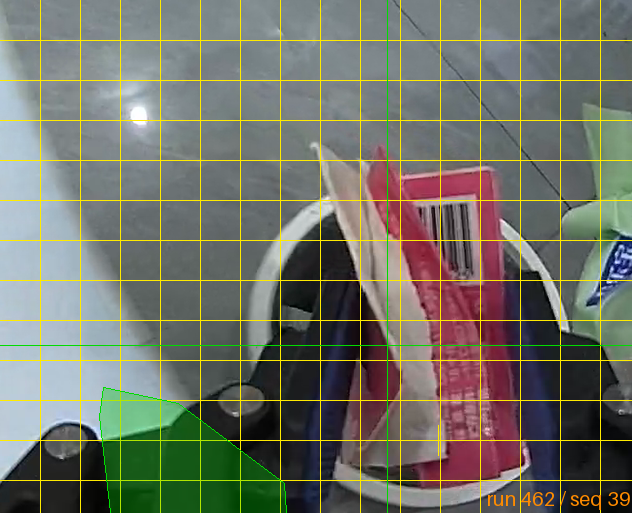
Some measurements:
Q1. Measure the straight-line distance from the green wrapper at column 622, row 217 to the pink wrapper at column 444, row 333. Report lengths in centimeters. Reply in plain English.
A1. Straight-line distance, the green wrapper at column 622, row 217 to the pink wrapper at column 444, row 333: 10.1 cm.

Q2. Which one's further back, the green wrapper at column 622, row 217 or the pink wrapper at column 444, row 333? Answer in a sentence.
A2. Between the green wrapper at column 622, row 217 and the pink wrapper at column 444, row 333, the greater distance from the camera belongs to the green wrapper.

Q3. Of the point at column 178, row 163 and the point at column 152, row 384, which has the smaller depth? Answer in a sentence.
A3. In the depth comparison of the point at column 178, row 163 and the point at column 152, row 384, the closer one is the point at column 152, row 384.

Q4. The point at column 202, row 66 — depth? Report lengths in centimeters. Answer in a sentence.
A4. From where the picture was taken, the point at column 202, row 66 is about 77.7 cm away.

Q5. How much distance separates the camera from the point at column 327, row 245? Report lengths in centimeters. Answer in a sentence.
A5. The z-distance from the camera to the point at column 327, row 245 is 48.0 cm.

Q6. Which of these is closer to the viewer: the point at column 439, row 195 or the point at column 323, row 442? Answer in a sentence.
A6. Of the point at column 439, row 195 and the point at column 323, row 442, nearest the camera position is the point at column 323, row 442.

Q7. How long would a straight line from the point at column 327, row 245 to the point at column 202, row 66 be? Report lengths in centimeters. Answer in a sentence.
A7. From the point at column 327, row 245 to the point at column 202, row 66 it is 42.0 cm.

